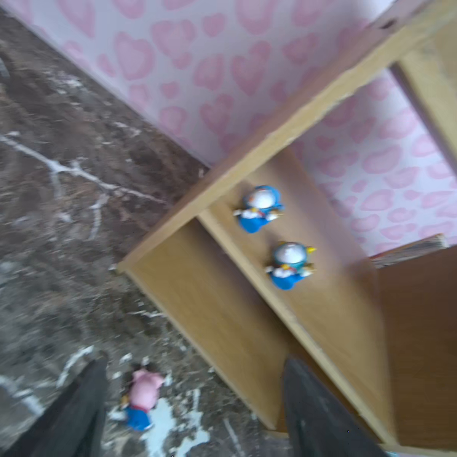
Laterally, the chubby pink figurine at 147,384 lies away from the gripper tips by 5 centimetres to the left.
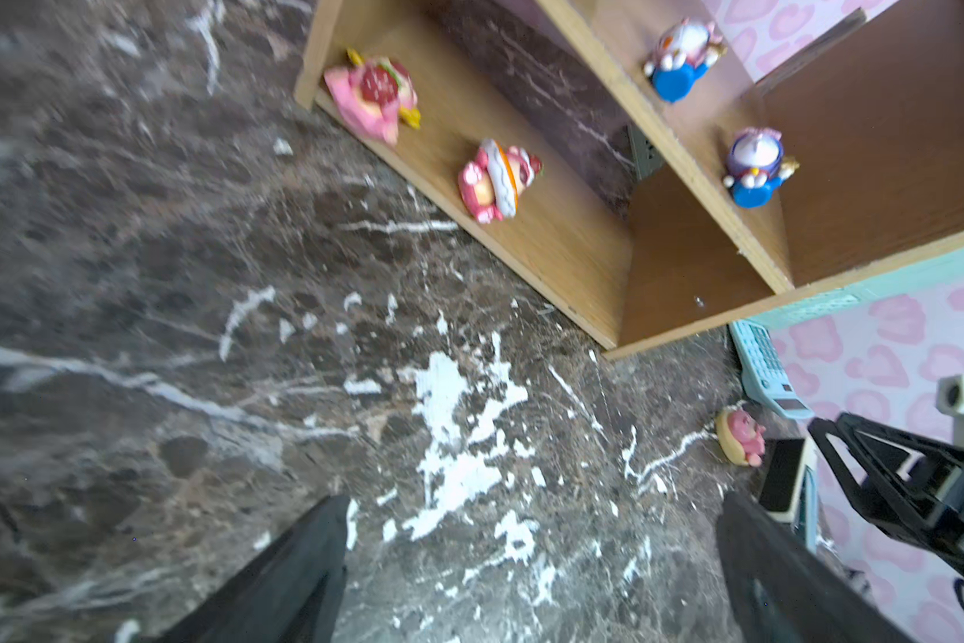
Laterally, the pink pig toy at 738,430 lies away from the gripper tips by 24 centimetres to the right.
